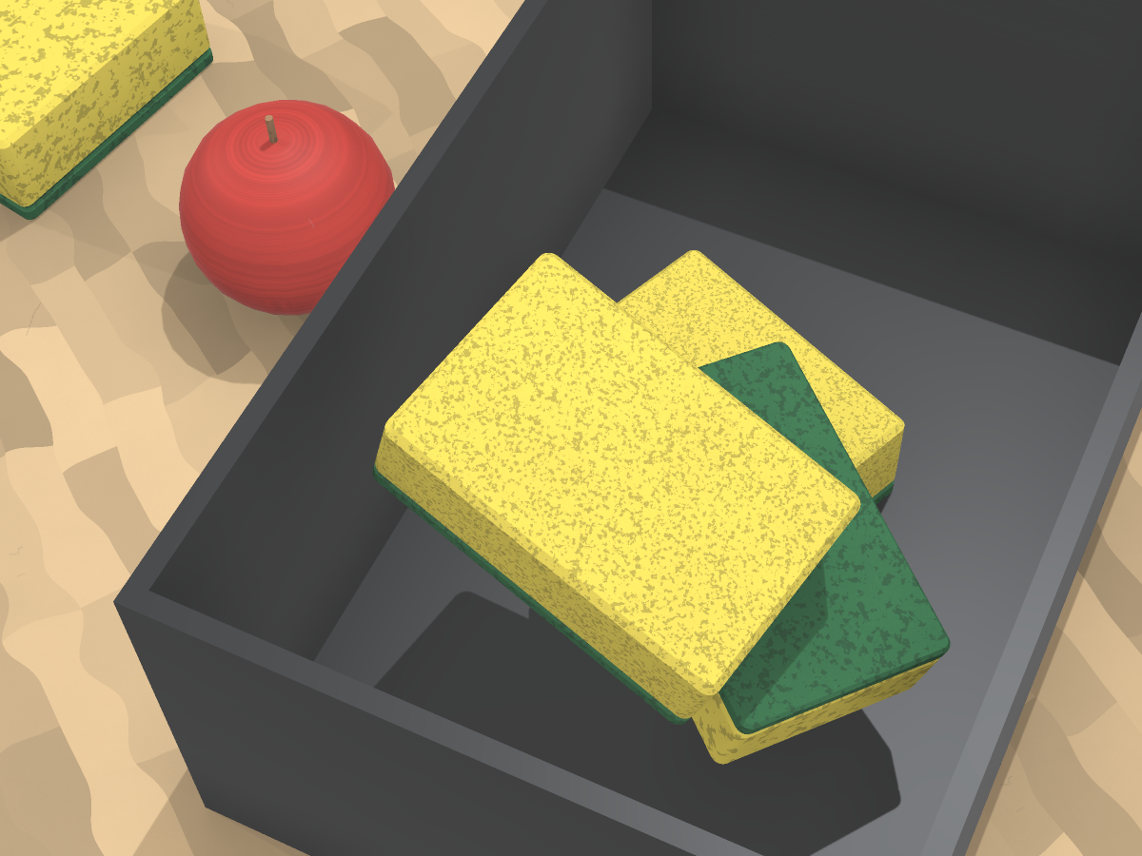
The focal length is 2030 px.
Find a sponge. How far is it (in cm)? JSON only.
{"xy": [613, 487], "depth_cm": 50.0}
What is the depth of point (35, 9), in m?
0.706
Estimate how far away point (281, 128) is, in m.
0.637
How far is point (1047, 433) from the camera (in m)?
0.637
